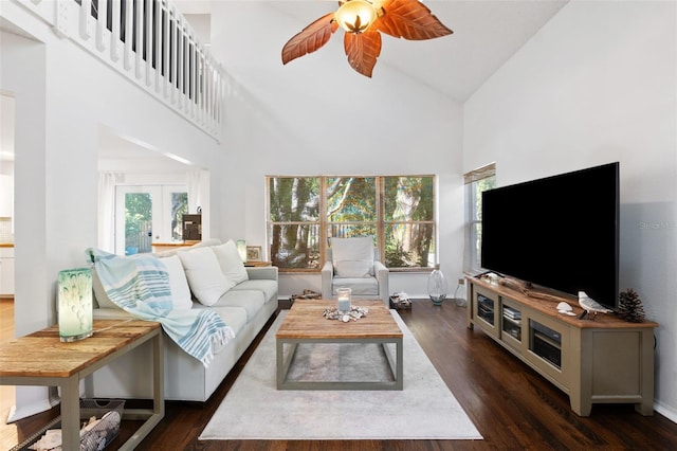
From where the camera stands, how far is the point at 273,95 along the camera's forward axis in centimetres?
506

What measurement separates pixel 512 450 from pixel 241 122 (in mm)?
5116

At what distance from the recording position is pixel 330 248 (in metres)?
4.75

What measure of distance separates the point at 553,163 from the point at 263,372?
315 centimetres

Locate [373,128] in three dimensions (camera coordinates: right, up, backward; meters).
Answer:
(0.57, 1.56, -5.07)

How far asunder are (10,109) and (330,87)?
150 inches

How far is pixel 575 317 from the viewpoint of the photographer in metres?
2.03

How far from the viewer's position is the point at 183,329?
2.01 m

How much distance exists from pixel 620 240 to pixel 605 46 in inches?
56.9

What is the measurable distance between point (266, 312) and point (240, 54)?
408 cm

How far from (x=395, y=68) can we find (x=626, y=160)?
3.65m

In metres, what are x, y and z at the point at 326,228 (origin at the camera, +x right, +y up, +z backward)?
(-0.20, -0.04, -5.18)

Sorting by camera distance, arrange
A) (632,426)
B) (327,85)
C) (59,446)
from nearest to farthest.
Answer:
(59,446)
(632,426)
(327,85)

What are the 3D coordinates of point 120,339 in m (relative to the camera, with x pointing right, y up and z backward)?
(-1.17, -0.61, -1.68)

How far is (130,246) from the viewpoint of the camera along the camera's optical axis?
6344 mm

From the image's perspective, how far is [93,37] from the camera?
2.42 m

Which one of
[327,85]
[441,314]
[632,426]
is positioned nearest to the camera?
[632,426]

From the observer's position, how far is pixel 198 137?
4297 millimetres

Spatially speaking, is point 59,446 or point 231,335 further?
point 231,335

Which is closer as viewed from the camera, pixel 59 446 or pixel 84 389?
pixel 59 446

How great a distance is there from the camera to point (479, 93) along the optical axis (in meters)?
4.47

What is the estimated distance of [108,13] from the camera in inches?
105

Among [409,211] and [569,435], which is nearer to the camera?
[569,435]
